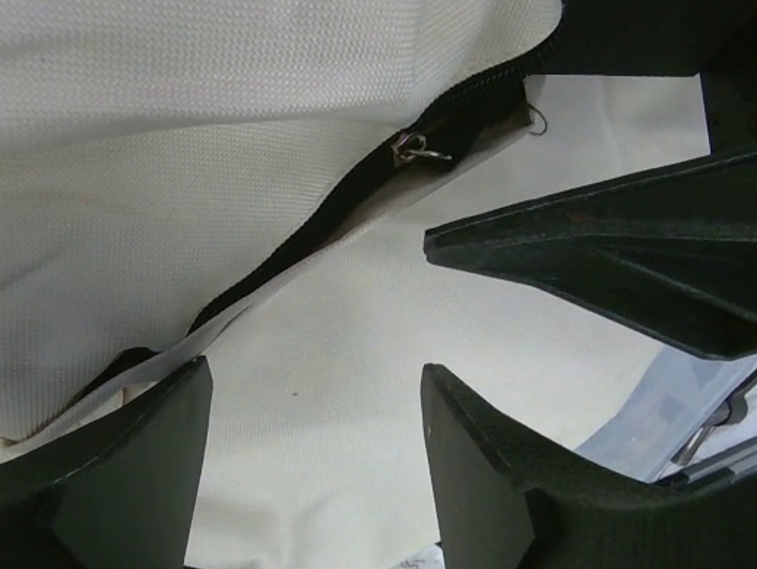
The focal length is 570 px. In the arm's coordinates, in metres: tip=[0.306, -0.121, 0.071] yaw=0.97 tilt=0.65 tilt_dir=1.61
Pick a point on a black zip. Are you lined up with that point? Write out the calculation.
Black zip: pixel (309, 233)
Spot straight below the gripper: (258, 316)
Gap right in the picture ≈ 0.006 m
Gap up in the picture ≈ 0.034 m
Picture right, in the arm's axes = (cos(yaw), sin(yaw)) = (cos(0.97), sin(0.97)) = (0.565, 0.825)
Picture up, in the arm's axes = (-sin(yaw), cos(yaw)) = (-0.825, 0.565)
Move = gap right × picture right + gap up × picture up = 0.006 × (0.565, 0.825) + 0.034 × (-0.825, 0.565) = (-0.025, 0.024) m
Goal = tip + move = (0.306, -0.121) + (-0.025, 0.024) = (0.281, -0.097) m
Distance to move = √((-0.025)² + 0.024²) = 0.035 m
Lined up (within 0.02 m)? 0.035 ≥ 0.02, so no
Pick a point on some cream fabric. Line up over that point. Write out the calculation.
Cream fabric: pixel (309, 430)
Spot straight below the gripper: (258, 316)
Gap right in the picture ≈ 0.015 m
Gap up in the picture ≈ -0.050 m
Picture right, in the arm's axes = (cos(yaw), sin(yaw)) = (cos(0.97), sin(0.97)) = (0.565, 0.825)
Picture up, in the arm's axes = (-sin(yaw), cos(yaw)) = (-0.825, 0.565)
Move = gap right × picture right + gap up × picture up = 0.015 × (0.565, 0.825) + (-0.050) × (-0.825, 0.565) = (0.050, -0.016) m
Goal = tip + move = (0.306, -0.121) + (0.050, -0.016) = (0.356, -0.137) m
Distance to move = √(0.050² + (-0.016)²) = 0.052 m
Lined up to begin with (within 0.02 m)? 0.052 ≥ 0.02, so no
